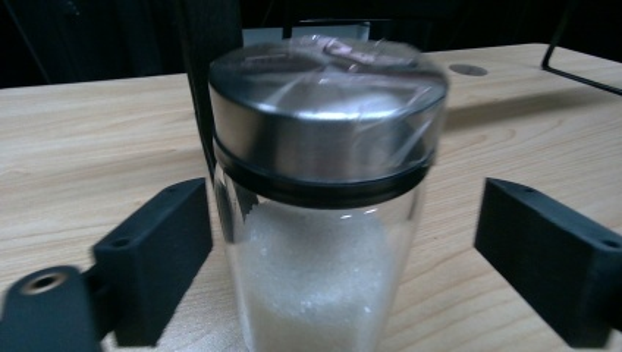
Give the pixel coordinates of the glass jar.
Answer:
(323, 204)

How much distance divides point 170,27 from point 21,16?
80.6cm

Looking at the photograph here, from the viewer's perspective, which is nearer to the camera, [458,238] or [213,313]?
[213,313]

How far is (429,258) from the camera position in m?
0.199

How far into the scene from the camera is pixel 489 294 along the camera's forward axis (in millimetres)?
179

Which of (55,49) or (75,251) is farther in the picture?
(55,49)

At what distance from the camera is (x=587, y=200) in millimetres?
248

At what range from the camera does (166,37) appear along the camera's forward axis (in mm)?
1658

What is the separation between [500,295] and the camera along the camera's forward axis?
17.8 cm

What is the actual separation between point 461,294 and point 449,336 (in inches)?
1.12

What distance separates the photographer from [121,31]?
158.0cm

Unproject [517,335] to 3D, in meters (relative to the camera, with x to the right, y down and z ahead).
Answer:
(0.105, 0.081, 0.160)

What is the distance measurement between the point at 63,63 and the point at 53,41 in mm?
70

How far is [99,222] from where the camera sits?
217mm

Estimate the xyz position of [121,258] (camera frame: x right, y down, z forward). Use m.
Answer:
(-0.036, 0.016, 0.060)

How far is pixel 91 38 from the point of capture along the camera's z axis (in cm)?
128.4

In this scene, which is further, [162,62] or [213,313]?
[162,62]

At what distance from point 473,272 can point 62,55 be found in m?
1.332
